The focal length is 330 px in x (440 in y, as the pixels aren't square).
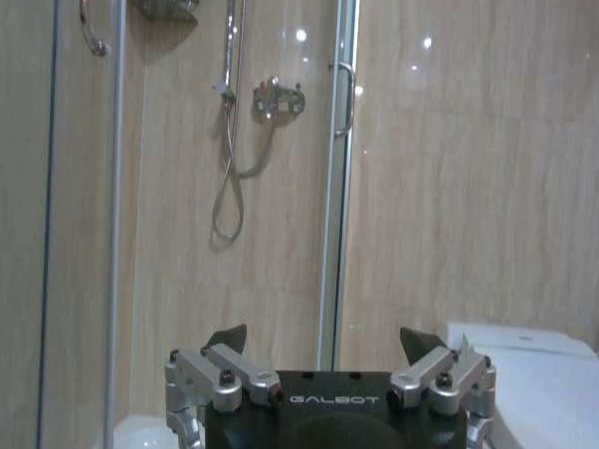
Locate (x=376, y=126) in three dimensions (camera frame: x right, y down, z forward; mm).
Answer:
(310, -294, 1290)

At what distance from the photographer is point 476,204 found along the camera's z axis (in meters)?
1.254

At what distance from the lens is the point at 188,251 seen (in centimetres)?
131.0

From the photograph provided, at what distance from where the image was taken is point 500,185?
1.251m

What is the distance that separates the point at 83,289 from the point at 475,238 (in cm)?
141.7

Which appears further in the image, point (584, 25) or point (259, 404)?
point (584, 25)

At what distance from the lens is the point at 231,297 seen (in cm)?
129.4

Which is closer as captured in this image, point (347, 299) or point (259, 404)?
point (259, 404)

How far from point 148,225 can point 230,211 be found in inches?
13.19

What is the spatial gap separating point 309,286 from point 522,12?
1.181 meters

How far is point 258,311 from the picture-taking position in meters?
1.286

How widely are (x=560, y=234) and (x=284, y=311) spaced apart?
1.102 m

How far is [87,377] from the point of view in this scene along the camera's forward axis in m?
1.095

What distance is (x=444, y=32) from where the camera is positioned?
1288mm

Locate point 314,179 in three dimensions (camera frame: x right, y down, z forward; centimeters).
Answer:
(6.3, -13.6, 129.3)

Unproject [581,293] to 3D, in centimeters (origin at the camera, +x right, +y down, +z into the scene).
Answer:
(109.0, 20.0, 121.5)

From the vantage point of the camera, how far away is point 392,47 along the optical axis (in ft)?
4.261

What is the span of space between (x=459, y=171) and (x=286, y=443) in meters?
1.322

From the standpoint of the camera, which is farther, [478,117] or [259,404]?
[478,117]

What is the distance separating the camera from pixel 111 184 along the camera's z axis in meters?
0.648

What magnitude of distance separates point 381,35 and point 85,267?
125.6 centimetres
